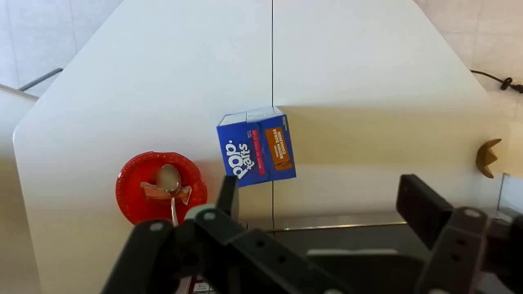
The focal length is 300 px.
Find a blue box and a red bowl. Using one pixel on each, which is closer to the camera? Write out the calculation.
Blue box: at (253, 131), depth ≈ 39.7 cm
Red bowl: at (142, 208), depth ≈ 52.8 cm
Compare the depths: 39.7 < 52.8
Closer to the camera: blue box
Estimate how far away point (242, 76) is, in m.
0.519
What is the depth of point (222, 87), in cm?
52.2
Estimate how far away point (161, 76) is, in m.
0.514
